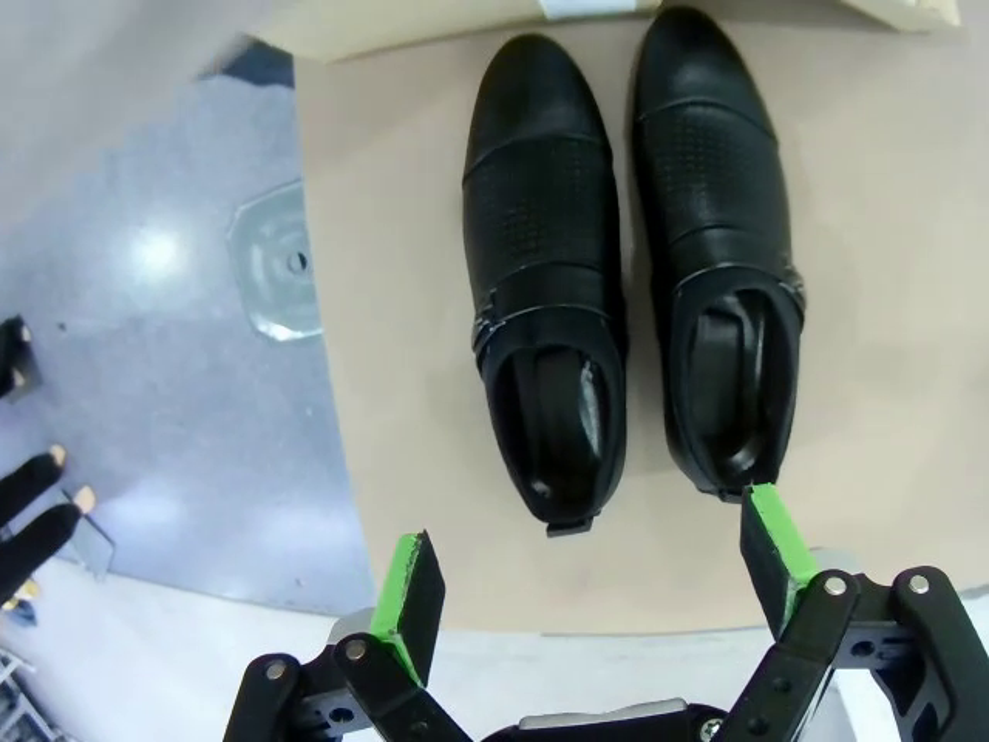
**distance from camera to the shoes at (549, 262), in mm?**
~262 millimeters

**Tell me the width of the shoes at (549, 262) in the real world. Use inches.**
~3.1 inches

